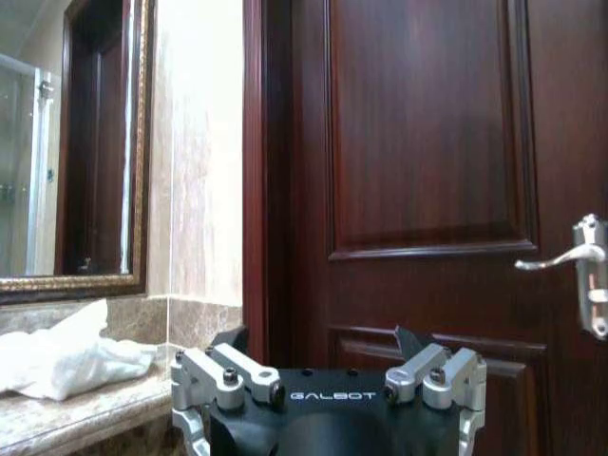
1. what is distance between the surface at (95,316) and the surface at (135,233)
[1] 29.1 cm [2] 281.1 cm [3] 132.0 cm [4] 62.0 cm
1
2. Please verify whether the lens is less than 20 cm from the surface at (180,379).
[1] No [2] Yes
2
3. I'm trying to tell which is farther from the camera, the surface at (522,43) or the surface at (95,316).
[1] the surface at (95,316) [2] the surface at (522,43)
1
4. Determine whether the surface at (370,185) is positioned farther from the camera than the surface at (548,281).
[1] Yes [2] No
1
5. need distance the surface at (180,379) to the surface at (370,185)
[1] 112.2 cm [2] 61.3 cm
2
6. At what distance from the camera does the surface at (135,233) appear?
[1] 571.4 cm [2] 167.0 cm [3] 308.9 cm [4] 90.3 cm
4
